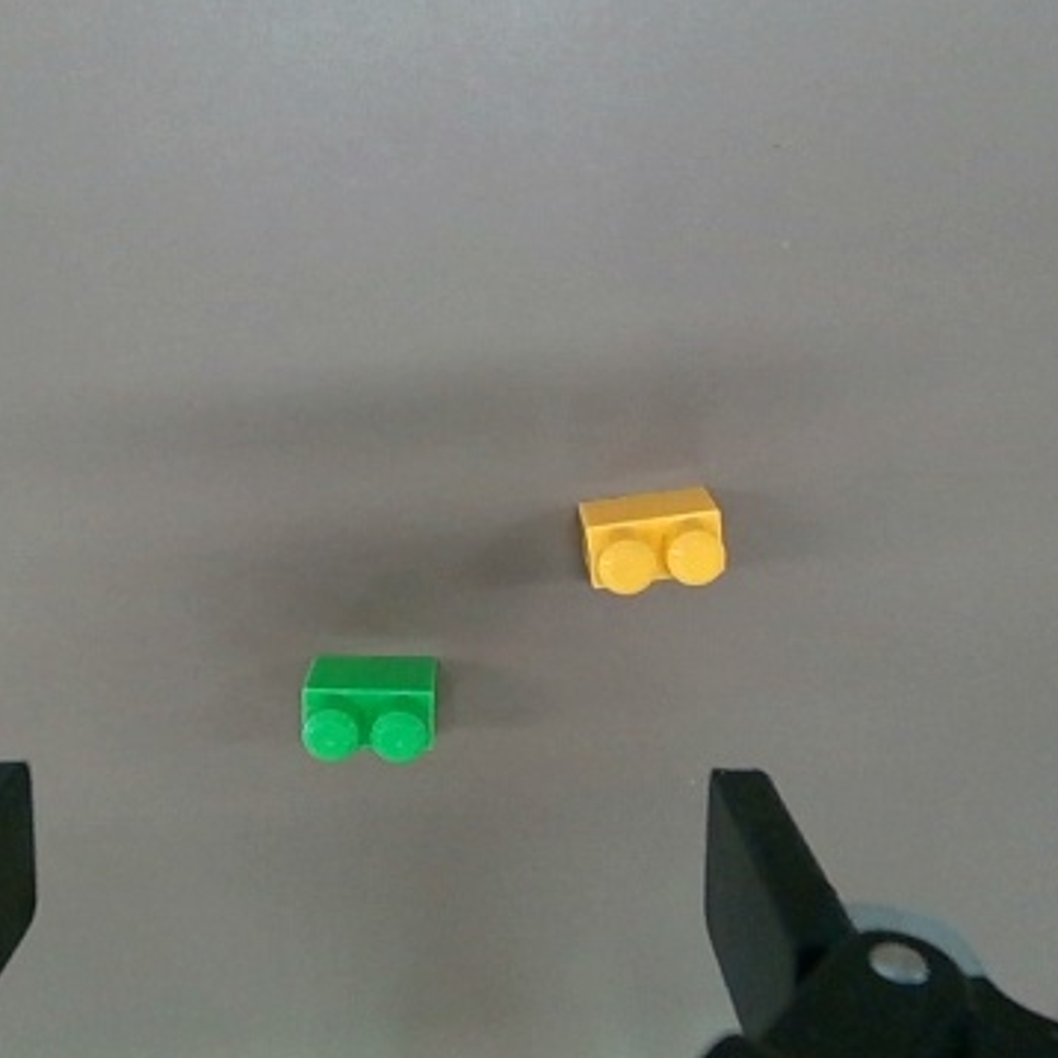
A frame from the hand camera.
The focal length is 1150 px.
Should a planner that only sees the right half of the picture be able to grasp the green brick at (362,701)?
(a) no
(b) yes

(a) no

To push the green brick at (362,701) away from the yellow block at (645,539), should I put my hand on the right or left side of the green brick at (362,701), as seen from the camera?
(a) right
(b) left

(a) right

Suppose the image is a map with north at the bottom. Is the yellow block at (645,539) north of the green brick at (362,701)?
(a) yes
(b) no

(b) no

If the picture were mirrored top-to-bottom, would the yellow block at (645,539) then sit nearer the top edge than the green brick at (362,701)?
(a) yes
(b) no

(b) no

